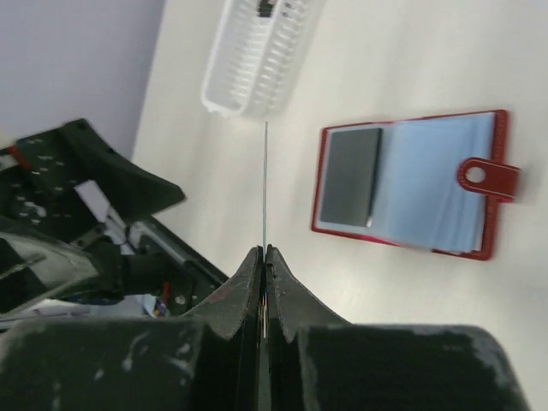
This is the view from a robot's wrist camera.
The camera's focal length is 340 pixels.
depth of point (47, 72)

24.2 inches

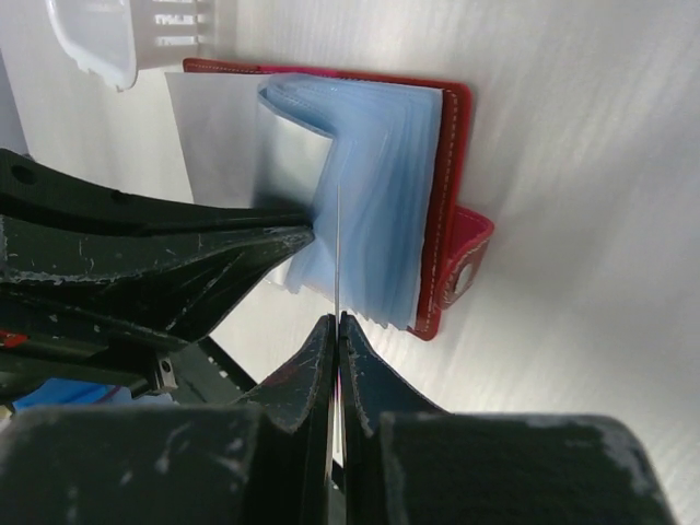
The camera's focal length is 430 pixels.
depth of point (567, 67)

4.7 inches

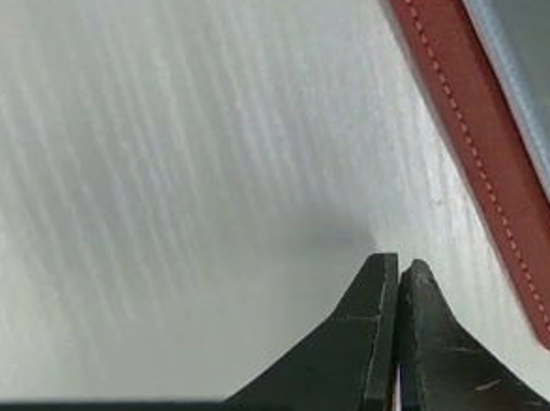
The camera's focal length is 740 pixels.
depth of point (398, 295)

4.7 inches

